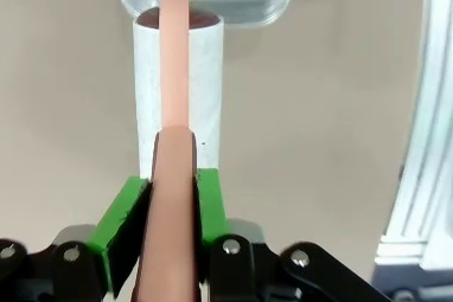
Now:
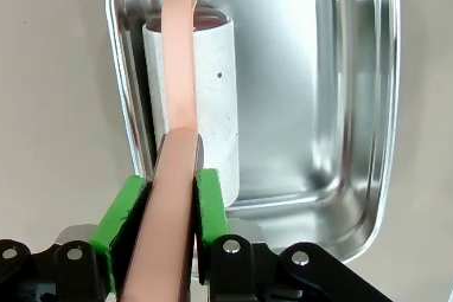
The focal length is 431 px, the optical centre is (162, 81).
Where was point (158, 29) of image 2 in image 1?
moved
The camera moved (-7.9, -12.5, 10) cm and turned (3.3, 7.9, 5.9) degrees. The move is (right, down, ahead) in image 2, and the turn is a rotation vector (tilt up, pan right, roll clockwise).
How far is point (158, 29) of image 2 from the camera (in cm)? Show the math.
In image 1: it moved, so can't triangulate
Depth ≈ 19.4 cm
